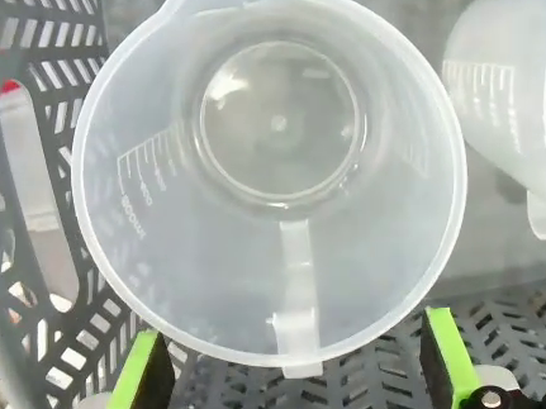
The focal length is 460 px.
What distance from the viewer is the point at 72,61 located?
6.82 inches

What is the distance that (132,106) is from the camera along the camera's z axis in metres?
0.126

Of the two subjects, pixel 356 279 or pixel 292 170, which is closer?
pixel 356 279

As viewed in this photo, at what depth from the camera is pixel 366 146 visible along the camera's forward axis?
20.0cm

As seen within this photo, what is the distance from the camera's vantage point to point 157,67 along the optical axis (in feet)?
0.417

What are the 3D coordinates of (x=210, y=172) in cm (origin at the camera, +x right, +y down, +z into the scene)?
(-2.8, -1.5, 21.0)

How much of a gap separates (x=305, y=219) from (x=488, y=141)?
86 mm

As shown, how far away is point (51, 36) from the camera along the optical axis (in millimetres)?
157

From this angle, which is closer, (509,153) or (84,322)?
(509,153)

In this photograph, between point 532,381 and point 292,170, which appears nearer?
point 532,381

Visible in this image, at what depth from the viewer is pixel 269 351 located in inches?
4.72

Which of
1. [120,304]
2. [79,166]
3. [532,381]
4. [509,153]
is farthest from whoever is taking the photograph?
[120,304]

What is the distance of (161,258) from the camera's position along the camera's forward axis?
0.137 m

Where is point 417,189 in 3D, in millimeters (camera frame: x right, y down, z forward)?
(43, -5, 134)

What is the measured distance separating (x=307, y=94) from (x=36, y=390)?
161mm

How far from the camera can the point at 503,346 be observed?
195 mm

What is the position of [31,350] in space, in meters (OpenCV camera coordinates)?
(-0.078, 0.048, 0.131)

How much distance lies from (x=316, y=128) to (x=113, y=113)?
0.112 metres

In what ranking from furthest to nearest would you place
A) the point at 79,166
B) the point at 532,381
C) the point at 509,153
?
1. the point at 532,381
2. the point at 509,153
3. the point at 79,166

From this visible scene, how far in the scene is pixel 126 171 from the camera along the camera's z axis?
13.1 cm

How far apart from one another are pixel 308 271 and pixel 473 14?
0.127m

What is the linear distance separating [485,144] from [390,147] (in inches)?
1.49

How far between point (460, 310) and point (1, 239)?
21.3 centimetres
